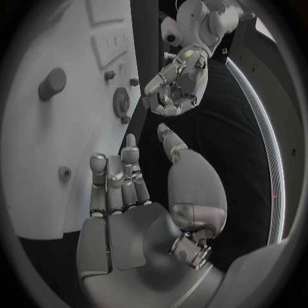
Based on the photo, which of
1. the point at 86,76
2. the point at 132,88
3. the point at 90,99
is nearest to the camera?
the point at 86,76

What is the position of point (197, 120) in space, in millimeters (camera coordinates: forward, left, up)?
(757, -450, 260)

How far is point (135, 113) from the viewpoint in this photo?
328mm

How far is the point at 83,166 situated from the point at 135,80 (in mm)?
225

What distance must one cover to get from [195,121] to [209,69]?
1.22m

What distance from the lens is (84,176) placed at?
12.4 centimetres

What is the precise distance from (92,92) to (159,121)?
2.368 ft

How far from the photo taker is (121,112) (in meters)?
0.20

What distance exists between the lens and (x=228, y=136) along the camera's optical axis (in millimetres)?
669

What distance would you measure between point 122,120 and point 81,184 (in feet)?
0.53

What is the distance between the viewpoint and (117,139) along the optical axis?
9.00 inches

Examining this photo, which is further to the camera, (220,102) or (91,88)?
(220,102)

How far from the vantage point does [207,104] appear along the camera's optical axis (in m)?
0.82

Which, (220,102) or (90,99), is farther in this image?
(220,102)

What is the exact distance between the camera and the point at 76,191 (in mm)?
106

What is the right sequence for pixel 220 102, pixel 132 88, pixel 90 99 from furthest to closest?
1. pixel 220 102
2. pixel 132 88
3. pixel 90 99

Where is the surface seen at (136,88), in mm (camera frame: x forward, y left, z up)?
(280, 53, 190)

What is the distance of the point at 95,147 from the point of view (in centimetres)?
14.5

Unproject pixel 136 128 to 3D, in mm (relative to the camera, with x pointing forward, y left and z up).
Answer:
(377, 67, 91)

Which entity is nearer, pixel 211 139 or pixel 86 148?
pixel 86 148

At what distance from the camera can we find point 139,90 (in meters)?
0.31

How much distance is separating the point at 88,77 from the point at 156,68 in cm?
63.2

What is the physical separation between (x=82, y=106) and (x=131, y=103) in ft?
0.60
